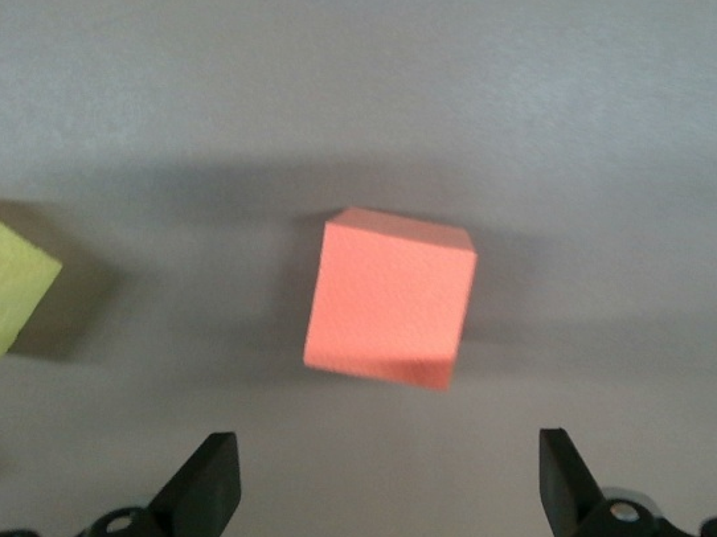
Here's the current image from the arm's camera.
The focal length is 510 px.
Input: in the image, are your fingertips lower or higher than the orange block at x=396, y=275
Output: lower
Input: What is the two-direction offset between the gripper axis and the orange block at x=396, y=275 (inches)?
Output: 0.0 inches right / 1.8 inches up
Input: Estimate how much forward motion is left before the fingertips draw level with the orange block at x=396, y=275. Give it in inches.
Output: 1.3 inches
